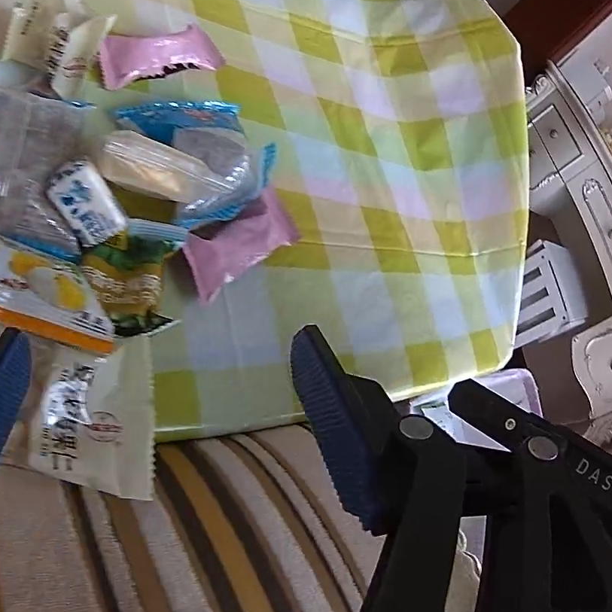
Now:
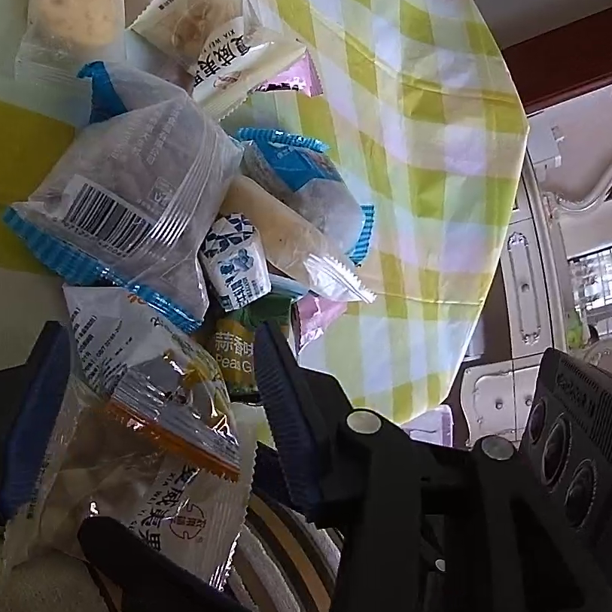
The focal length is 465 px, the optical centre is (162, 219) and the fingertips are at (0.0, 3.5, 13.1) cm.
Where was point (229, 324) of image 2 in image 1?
[96, 261]
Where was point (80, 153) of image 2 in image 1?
out of view
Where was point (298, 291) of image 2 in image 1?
[178, 235]
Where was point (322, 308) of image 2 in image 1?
[223, 253]
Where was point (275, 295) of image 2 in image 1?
[146, 237]
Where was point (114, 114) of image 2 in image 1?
out of view
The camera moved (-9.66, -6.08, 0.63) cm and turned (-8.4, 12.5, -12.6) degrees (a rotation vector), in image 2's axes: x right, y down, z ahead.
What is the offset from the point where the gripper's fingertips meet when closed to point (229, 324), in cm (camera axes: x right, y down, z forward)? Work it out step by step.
In image 1: (96, 261)
Lens distortion: small
Corrected for the turn = (96, 261) rotated by (8.4, -12.5, 12.6) degrees = (-12, 165)
Disparity in x = -12 - 229 = -241 px
Pixels from centre = -12 - 162 = -174 px
Depth = (focal length * move right - pixels from centre * move ahead) / disparity = (465 * (-9.66) - (-174) * 0.63) / (-241) = (-4491.9 - (-109.62)) / (-241) = -4382.28 / (-241) = 18.2 cm
Right of the camera = (x - centre x) * depth / focal length = (229 - 162) * 18.2 / 465 = 2.6 cm
Down from the camera = (y - centre y) * depth / focal length = (324 - 219) * 18.2 / 465 = 4.1 cm
Offset = (right, down, depth) - fingertips = (2.6, 4.1, 18.2) - (0.0, 3.5, 13.1) = (2.6, 0.6, 5.1) cm
Would closing now pinch that exact spot? no
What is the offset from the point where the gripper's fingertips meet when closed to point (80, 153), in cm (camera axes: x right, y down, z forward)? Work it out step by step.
In image 1: out of view, so can't triangulate
Estimated depth ≈ 13.5 cm
Right of the camera = (x - centre x) * depth / focal length = (80 - 162) * 13.5 / 465 = -2.4 cm
Down from the camera = (y - centre y) * depth / focal length = (153 - 219) * 13.5 / 465 = -1.9 cm
Offset = (right, down, depth) - fingertips = (-2.4, -1.9, 13.5) - (0.0, 3.5, 13.1) = (-2.4, -5.4, 0.4) cm
Would closing now pinch that exact spot? no
